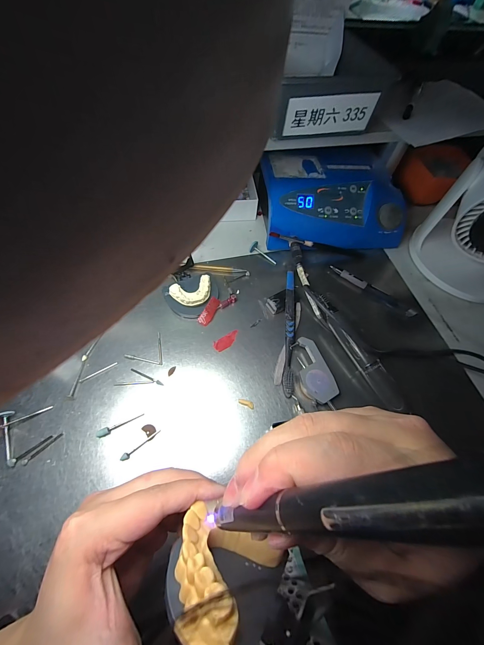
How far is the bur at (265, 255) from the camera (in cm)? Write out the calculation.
Opposite edges: (253, 242), (275, 265)
True span across the line of sight ≈ 4.9 cm
Apparent span = √((275 − 253)² + (265 − 242)²) = 32 px
Focal length ≈ 270 px
Depth = focal length × true span ÷ apparent span = 270 × 4.9 ÷ 32 = 41.3 cm
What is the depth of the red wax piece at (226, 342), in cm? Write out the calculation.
Opposite edges: (213, 346), (237, 332)
True span across the line of sight ≈ 3.6 cm
Apparent span = √((237 − 213)² + (346 − 332)²) = 28 px
Depth = focal length × true span ÷ apparent span = 270 × 3.6 ÷ 28 = 34.7 cm
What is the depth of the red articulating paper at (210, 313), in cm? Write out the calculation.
Opposite edges: (217, 299), (201, 325)
True span across the line of sight ≈ 4.1 cm
Apparent span = √((217 − 201)² + (325 − 299)²) = 31 px
Depth = focal length × true span ÷ apparent span = 270 × 4.1 ÷ 31 = 35.7 cm
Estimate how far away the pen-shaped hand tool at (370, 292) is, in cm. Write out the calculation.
Opposite edges: (330, 267), (415, 316)
True span across the line of sight ≈ 14.5 cm
Apparent span = √((415 − 330)² + (316 − 267)²) = 98 px
Depth = focal length × true span ÷ apparent span = 270 × 14.5 ÷ 98 = 39.9 cm
